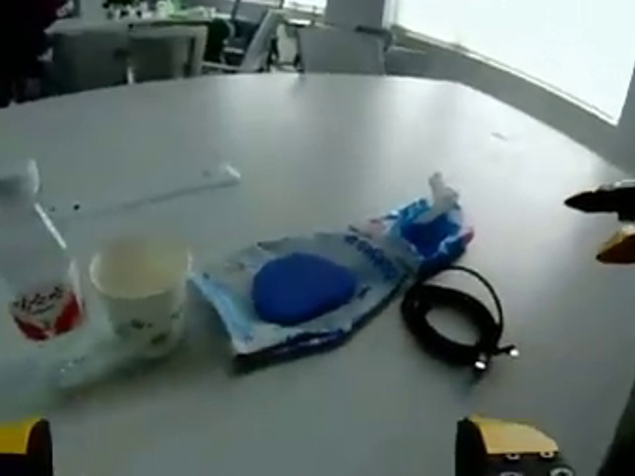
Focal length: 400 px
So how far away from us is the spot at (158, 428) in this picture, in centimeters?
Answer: 24.9
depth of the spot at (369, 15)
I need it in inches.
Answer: 107.9
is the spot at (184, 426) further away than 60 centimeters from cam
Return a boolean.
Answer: false
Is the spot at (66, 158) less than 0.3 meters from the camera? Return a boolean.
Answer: false
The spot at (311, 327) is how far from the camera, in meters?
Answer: 0.335
